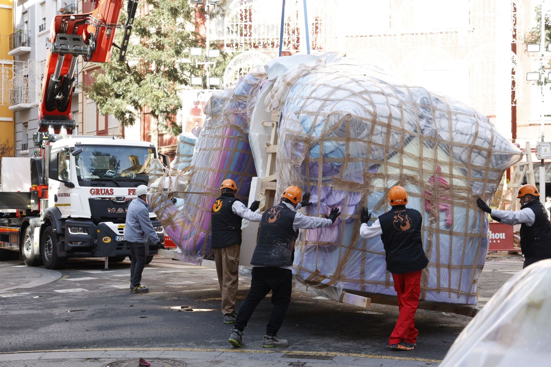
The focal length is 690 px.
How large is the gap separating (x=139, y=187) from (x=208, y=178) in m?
2.26

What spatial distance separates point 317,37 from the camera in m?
24.8

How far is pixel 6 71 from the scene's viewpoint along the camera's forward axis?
4222 centimetres

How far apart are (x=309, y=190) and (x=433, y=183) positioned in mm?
1277

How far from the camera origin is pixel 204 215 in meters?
9.48

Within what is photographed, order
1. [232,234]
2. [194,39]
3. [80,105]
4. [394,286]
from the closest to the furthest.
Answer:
[394,286] < [232,234] < [194,39] < [80,105]

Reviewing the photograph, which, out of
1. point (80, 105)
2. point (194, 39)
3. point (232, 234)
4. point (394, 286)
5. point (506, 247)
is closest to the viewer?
point (394, 286)

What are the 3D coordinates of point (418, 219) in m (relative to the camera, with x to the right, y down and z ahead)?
(1.39, 0.35, 6.69)

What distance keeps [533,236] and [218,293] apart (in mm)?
5130

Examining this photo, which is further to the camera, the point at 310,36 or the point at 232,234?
the point at 310,36

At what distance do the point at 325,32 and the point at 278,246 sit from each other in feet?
62.4

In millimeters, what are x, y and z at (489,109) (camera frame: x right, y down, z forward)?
(7182, -2474, 23047)

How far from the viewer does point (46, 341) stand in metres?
7.29

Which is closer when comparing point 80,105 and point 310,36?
point 310,36

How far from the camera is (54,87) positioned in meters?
17.0

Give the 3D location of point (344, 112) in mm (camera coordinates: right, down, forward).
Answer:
(700, -721, 6930)

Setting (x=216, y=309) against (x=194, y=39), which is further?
(x=194, y=39)

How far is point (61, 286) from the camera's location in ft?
39.8

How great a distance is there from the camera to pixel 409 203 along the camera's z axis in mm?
6988

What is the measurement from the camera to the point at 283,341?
6.90 metres

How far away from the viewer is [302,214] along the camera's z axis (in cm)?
703

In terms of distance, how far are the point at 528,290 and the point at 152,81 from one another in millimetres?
21788

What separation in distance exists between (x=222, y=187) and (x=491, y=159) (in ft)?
10.4
